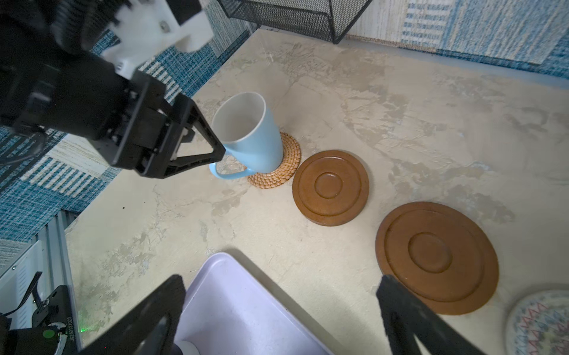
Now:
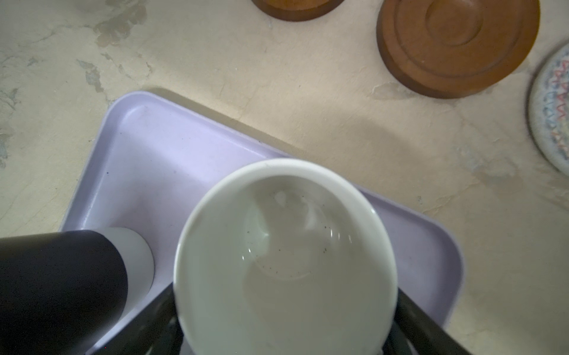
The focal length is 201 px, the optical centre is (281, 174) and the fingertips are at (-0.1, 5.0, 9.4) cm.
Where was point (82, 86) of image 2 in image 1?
[197, 236]
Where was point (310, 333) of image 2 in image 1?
out of view
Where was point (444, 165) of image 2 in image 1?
out of view
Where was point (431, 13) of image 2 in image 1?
[412, 242]
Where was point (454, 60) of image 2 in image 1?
[430, 283]
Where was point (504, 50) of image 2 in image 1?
[469, 288]
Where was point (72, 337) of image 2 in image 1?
out of view
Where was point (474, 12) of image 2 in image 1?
[446, 249]
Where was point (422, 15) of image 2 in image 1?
[406, 243]
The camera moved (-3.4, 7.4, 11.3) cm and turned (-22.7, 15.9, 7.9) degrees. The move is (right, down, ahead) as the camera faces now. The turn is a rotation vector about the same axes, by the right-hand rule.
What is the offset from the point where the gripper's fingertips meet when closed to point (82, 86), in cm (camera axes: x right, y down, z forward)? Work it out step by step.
Match in image 1: (197, 236)
Lens distortion: small, but non-square pixels can throw off triangulation
Depth ≈ 19.6 cm
Right of the camera ≈ -19.5 cm
Down from the camera ≈ -8.1 cm
From the fingertips = (right, down, depth) - fingertips = (-19.5, -8.1, 19.6) - (-0.1, 5.0, 9.4) = (-19.4, -13.1, 10.2) cm
If I closed now, would that point be between the fingertips? no
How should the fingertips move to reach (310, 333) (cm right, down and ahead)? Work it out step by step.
Match in image 1: out of view, so can't triangulate
Depth ≈ 8.4 cm
Right of the camera ≈ 1.2 cm
Down from the camera ≈ 6.3 cm
From the fingertips = (right, down, depth) - fingertips = (1.2, 6.3, 8.4) - (-0.1, 5.0, 9.4) = (1.3, 1.3, -1.0) cm
If I closed now, would that point be between the fingertips? yes
